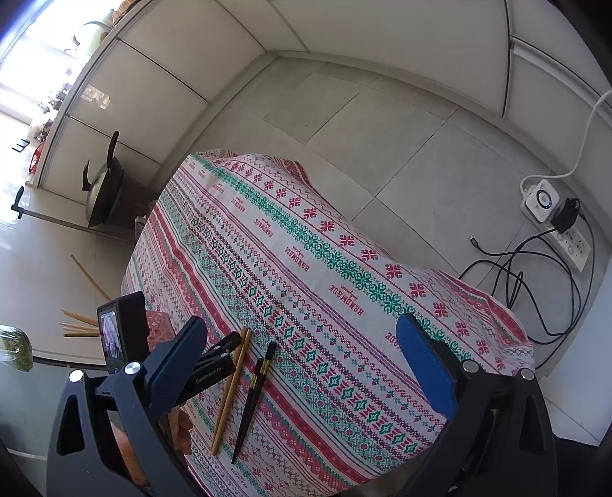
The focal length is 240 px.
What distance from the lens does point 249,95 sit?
0.93 meters

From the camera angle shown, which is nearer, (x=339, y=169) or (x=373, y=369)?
(x=373, y=369)

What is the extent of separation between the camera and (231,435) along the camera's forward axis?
245mm

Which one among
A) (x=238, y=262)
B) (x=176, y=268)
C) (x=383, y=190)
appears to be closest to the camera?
(x=238, y=262)

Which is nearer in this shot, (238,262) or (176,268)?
(238,262)

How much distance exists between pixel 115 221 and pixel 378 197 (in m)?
1.04

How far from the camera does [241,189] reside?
33.8 cm

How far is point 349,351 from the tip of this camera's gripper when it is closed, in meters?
0.10

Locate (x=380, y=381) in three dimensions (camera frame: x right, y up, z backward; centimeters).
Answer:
(7.0, -11.6, -18.1)

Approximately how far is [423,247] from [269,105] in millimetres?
802

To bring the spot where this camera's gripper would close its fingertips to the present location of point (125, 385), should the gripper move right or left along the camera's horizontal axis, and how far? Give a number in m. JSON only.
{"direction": "left", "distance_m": 0.060}

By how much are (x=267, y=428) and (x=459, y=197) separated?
0.53 metres

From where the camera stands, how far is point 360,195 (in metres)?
0.53

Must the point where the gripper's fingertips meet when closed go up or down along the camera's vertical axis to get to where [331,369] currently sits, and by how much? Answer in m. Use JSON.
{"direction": "down", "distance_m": 0.077}

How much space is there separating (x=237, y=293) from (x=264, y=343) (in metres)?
0.07

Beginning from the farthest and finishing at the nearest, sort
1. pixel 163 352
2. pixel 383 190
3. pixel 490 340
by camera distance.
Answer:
pixel 383 190 → pixel 490 340 → pixel 163 352

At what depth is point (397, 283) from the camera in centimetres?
19.8

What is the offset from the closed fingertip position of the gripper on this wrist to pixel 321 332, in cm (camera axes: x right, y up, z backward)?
(1.8, -4.3, -9.4)

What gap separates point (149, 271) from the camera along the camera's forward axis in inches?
16.98

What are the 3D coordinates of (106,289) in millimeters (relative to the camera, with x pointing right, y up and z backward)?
(-789, -149, -699)

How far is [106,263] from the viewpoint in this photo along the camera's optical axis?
780mm

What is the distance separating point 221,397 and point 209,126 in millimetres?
1215

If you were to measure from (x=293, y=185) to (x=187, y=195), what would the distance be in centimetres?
24.2

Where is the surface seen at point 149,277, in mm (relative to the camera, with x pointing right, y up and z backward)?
(-324, -53, -424)

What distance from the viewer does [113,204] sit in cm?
73.1

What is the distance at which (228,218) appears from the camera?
0.33m

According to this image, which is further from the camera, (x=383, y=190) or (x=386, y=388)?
(x=383, y=190)
